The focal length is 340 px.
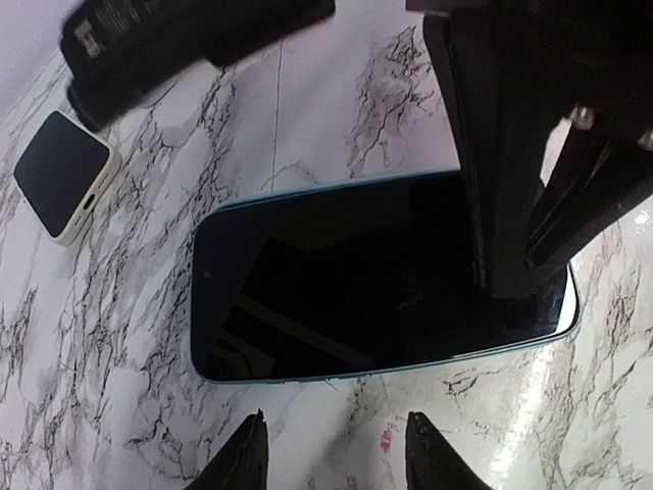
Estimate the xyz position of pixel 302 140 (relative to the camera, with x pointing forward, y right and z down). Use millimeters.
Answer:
(167, -15, -56)

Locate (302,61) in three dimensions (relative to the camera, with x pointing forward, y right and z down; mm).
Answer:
(188, -19, -116)

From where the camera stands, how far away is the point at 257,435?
83 millimetres

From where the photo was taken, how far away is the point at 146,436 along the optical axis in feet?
0.438

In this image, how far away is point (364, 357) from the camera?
11.0 cm

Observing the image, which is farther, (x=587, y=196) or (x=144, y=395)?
(x=144, y=395)

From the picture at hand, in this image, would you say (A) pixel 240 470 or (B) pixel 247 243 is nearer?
(A) pixel 240 470

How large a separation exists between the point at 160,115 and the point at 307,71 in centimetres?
10.3

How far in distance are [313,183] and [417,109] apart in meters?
0.066

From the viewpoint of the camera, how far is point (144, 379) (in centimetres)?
14.3

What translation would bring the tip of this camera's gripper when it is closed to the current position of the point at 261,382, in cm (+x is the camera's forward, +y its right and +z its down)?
(2.1, -2.6, -0.7)

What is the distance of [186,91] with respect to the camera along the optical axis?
202 mm

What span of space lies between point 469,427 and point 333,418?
0.174 ft

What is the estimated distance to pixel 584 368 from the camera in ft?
0.356

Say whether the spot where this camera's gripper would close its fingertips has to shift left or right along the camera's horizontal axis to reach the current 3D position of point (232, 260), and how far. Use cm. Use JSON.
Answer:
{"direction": "left", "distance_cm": 4.0}

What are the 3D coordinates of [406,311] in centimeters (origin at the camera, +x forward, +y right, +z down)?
(11.3, 2.5, 2.0)

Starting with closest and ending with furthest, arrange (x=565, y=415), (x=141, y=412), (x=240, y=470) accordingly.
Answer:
1. (x=240, y=470)
2. (x=565, y=415)
3. (x=141, y=412)

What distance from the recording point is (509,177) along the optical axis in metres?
0.061

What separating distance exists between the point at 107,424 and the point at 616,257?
10.30 inches

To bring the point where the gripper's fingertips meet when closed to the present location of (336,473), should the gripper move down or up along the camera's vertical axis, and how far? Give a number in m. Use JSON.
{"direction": "down", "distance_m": 0.033}

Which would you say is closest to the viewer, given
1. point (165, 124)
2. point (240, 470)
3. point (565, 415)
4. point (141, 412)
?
point (240, 470)

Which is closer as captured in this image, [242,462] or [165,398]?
[242,462]

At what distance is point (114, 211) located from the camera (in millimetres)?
180

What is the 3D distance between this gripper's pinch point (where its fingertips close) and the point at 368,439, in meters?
0.034

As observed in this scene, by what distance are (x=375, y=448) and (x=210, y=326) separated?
79 millimetres

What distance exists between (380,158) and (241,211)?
0.222ft

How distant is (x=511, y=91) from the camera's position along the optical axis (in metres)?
0.045
